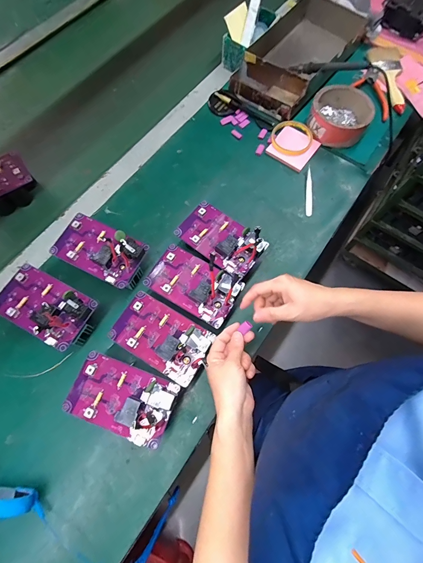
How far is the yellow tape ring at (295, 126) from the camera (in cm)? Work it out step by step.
Edge pixels: (270, 139), (313, 139)
Real size ≈ 9.1 cm
Size in pixels = 313 − 270 = 43 px
Focal length ≈ 290 px
Distance = focal length × real size ÷ size in pixels = 290 × 9.1 ÷ 43 = 61.4 cm
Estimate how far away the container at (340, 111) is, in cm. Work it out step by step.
Edge pixels: (309, 115), (374, 115)
Real size ≈ 13.7 cm
Size in pixels = 374 − 309 = 65 px
Distance = focal length × real size ÷ size in pixels = 290 × 13.7 ÷ 65 = 61.1 cm
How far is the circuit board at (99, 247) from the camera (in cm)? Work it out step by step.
Edge pixels: (61, 234), (141, 274)
Real size ≈ 15.0 cm
Size in pixels = √((141 − 61)² + (274 − 234)²) = 89 px
Distance = focal length × real size ÷ size in pixels = 290 × 15.0 ÷ 89 = 48.9 cm
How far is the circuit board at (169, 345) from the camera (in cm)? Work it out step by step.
Edge pixels: (121, 314), (201, 364)
Real size ≈ 13.5 cm
Size in pixels = √((201 − 121)² + (364 − 314)²) = 94 px
Distance = focal length × real size ÷ size in pixels = 290 × 13.5 ÷ 94 = 41.6 cm
